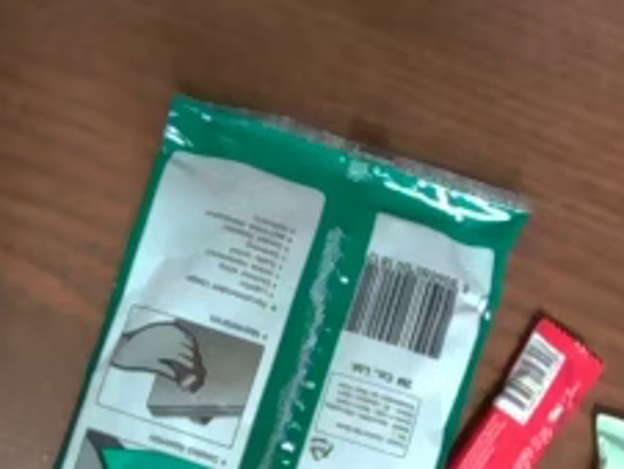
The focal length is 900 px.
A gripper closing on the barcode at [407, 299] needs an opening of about 3 cm.
